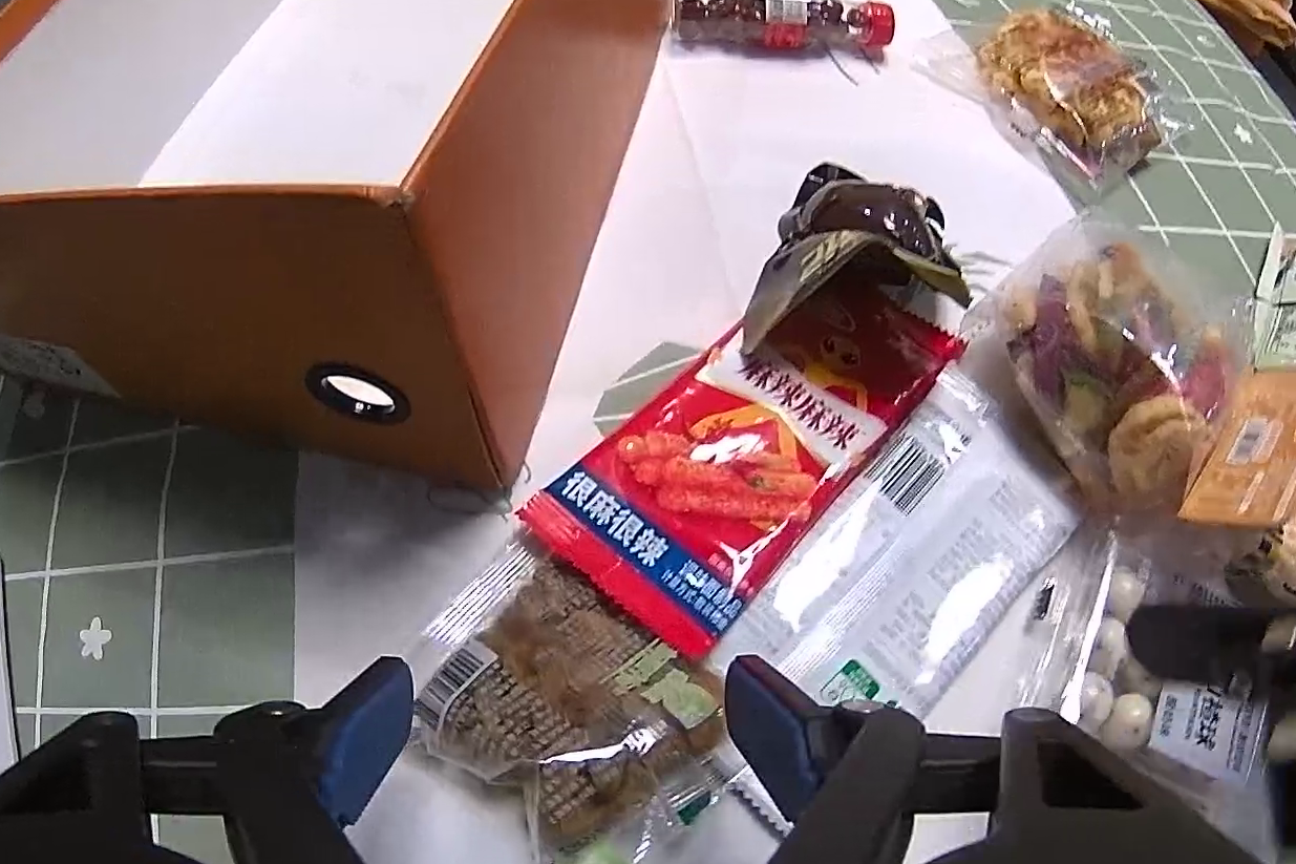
If we cropped this photo down to only its left half, would the part of the orange box at (292, 142) still be in it?
yes

Tapping the orange box at (292, 142) on its right edge sends it which way, toward the centre or away from the centre of the image?
away from the centre

